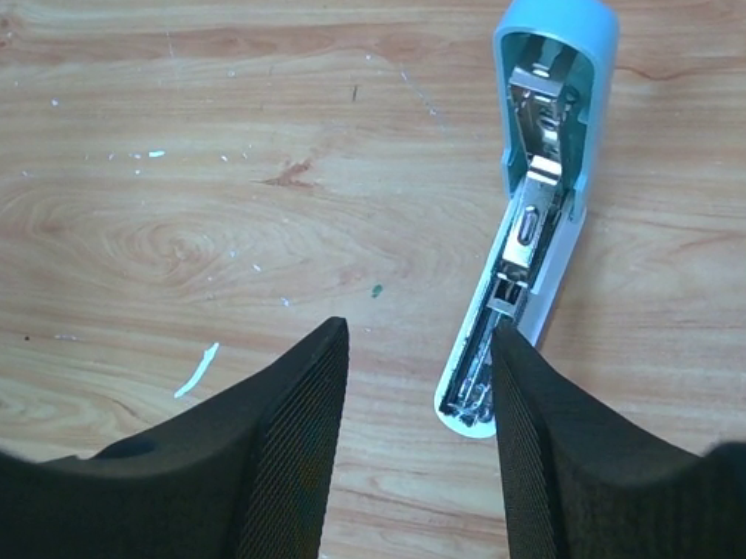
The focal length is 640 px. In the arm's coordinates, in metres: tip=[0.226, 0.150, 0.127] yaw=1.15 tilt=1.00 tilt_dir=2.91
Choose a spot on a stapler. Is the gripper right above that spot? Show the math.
Stapler: pixel (556, 37)
Spot straight below the gripper: (506, 325)
Error right in the picture: about 0.033 m
Error up in the picture: about 0.066 m
Picture right, in the arm's axes = (cos(yaw), sin(yaw)) = (cos(1.15), sin(1.15)) = (0.408, 0.913)
Picture up, in the arm's axes = (-sin(yaw), cos(yaw)) = (-0.913, 0.408)
Move = error right * picture right + error up * picture up = 0.033 * (0.408, 0.913) + 0.066 * (-0.913, 0.408) = (-0.047, 0.057) m
New position = tip + move = (0.226, 0.150) + (-0.047, 0.057) = (0.179, 0.207) m
Length of the move = sqrt((-0.047)^2 + 0.057^2) = 0.074 m
Lined up (within 0.02 m)? 0.074 >= 0.02, so no
